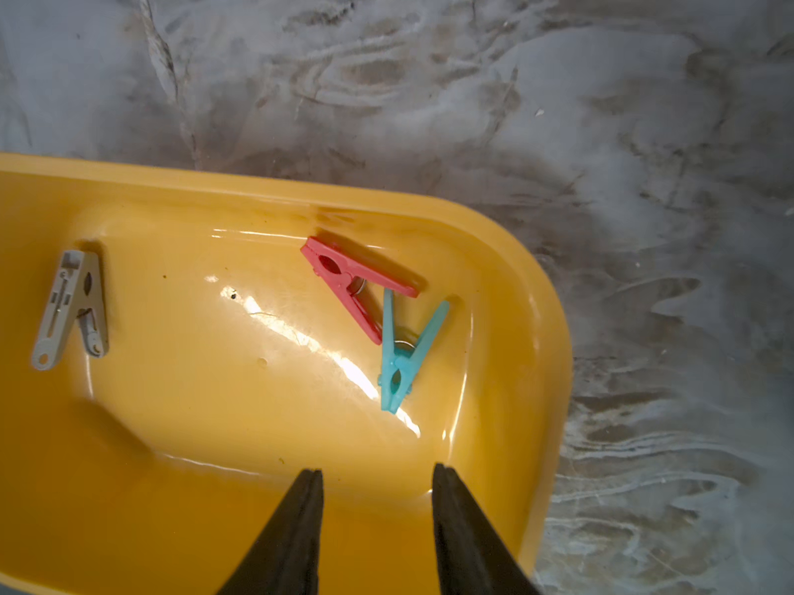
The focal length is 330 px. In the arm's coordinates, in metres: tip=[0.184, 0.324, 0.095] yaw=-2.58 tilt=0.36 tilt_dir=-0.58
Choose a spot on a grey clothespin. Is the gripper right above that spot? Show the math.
Grey clothespin: at (71, 310)
Spot straight below the gripper: (402, 389)
Gap right in the picture ≈ -0.163 m
Gap up in the picture ≈ 0.033 m
Picture right, in the arm's axes = (cos(yaw), sin(yaw)) = (cos(-2.58), sin(-2.58)) = (-0.846, -0.533)
Picture up, in the arm's axes = (-sin(yaw), cos(yaw)) = (0.533, -0.846)
Move = gap right · picture right + gap up · picture up = -0.163 · (-0.846, -0.533) + 0.033 · (0.533, -0.846) = (0.155, 0.059) m
Goal = tip + move = (0.184, 0.324) + (0.155, 0.059) = (0.339, 0.383) m
Length of the move = √(0.155² + 0.059²) = 0.166 m
Lined up (within 0.02 m)? 0.166 ≥ 0.02, so no
